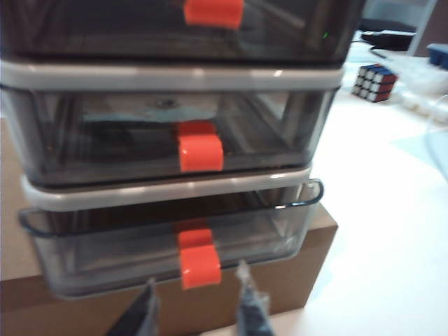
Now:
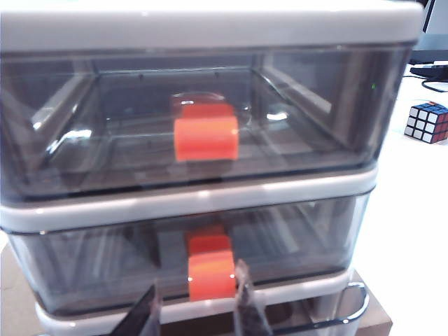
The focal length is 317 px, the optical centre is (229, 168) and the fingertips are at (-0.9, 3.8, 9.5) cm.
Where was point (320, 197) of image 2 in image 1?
[297, 89]
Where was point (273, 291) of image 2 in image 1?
[245, 180]
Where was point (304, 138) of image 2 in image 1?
[281, 42]
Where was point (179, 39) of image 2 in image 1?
out of view
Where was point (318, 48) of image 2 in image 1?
out of view
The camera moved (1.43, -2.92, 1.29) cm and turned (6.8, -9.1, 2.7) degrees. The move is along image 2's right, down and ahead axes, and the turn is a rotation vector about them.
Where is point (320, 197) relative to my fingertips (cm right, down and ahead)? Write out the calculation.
In image 1: (297, 89)
Lens distortion: small
With the camera's turn undone = (297, 89) rotated by (-6.8, 9.1, -2.7) degrees = (347, 121)
Parallax in y = 121 − 197 = -76 px
Pixels from centre = 121 − 168 = -47 px
Depth = (focal length × move down − pixels from centre × move ahead) ÷ parallax = (317 × (-2.92) − (-47) × 1.29) ÷ (-76) = (-925.64 − (-60.63)) ÷ (-76) = -865.01 ÷ (-76) = 11.4 cm
Right of the camera = (x − centre x) × depth ÷ focal length = (320 − 229) × 11.4 ÷ 317 = 3.3 cm
Down from the camera = (y − centre y) × depth ÷ focal length = (197 − 168) × 11.4 ÷ 317 = 1.0 cm
Offset = (right, down, depth) − fingertips = (3.3, 1.0, 11.4) − (-0.9, 3.8, 9.5) = (4.2, -2.8, 1.9) cm
If I closed now, would that point be between the fingertips? no
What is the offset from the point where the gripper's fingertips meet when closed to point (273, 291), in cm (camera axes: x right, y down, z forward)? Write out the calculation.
In image 1: (245, 180)
Lens distortion: small
With the camera's turn undone = (245, 180) rotated by (-6.8, 9.1, -2.7) degrees = (298, 217)
Parallax in y = 217 − 291 = -74 px
Pixels from centre = 217 − 168 = 49 px
Depth = (focal length × move down − pixels from centre × move ahead) ÷ parallax = (317 × (-2.92) − 49 × 1.29) ÷ (-74) = (-925.64 − 63.21) ÷ (-74) = -988.85 ÷ (-74) = 13.4 cm
Right of the camera = (x − centre x) × depth ÷ focal length = (273 − 229) × 13.4 ÷ 317 = 1.9 cm
Down from the camera = (y − centre y) × depth ÷ focal length = (291 − 168) × 13.4 ÷ 317 = 5.2 cm
Offset = (right, down, depth) − fingertips = (1.9, 5.2, 13.4) − (-0.9, 3.8, 9.5) = (2.8, 1.4, 3.9) cm
If I closed now, would that point be between the fingertips? no
